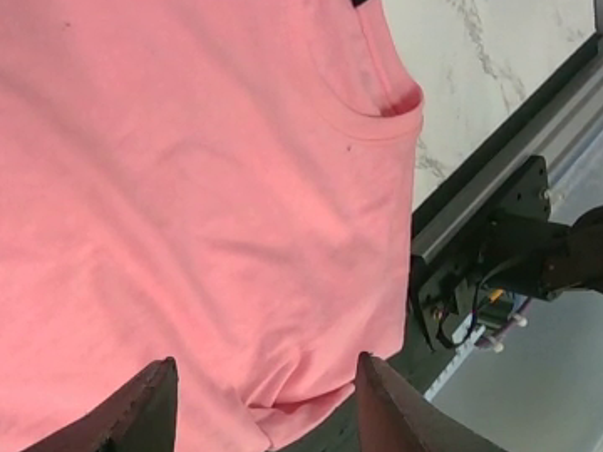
Q: How far left or right should I steer the arm to line up with the pink cloth at 66,133? (Unit: inches) Tell me briefly.
A: Around 3.5 inches left.
Q: Approach-axis distance from fingertips to the pink cloth at 66,133, please. (Unit: inches) Tell me briefly.
A: Around 6.1 inches forward.
